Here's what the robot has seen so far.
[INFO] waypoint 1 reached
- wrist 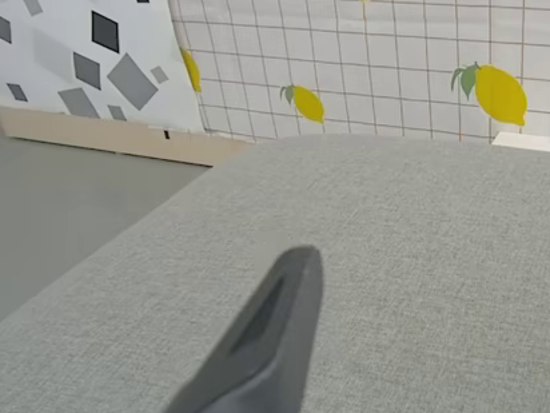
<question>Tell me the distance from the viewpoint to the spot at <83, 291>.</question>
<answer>16 in</answer>
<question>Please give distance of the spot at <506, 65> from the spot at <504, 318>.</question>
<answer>29 in</answer>
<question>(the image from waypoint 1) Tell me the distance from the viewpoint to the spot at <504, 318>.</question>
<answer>12 in</answer>
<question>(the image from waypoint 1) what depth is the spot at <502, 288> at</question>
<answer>12 in</answer>
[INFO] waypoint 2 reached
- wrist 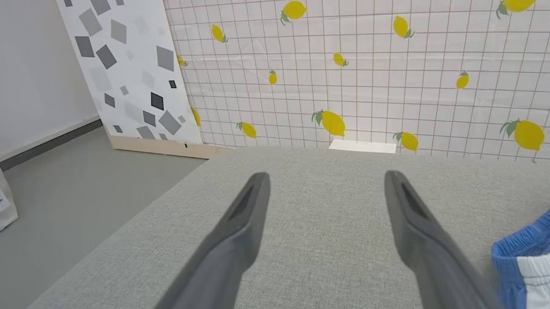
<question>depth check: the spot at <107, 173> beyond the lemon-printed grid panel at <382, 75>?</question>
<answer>yes</answer>
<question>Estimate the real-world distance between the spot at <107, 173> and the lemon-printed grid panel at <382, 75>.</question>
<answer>50 in</answer>
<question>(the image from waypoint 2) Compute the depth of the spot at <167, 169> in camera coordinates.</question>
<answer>52 in</answer>
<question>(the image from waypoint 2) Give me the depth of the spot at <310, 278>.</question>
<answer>10 in</answer>
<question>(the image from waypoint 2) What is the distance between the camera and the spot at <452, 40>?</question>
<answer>29 in</answer>
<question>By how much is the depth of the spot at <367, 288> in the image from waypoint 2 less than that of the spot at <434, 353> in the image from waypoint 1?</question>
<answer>2 in</answer>
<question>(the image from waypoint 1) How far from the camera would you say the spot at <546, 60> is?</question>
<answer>35 in</answer>
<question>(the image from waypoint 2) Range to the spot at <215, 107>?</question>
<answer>46 in</answer>
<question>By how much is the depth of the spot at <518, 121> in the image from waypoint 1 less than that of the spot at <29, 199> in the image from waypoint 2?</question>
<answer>13 in</answer>
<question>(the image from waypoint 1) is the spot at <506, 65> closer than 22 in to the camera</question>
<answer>no</answer>
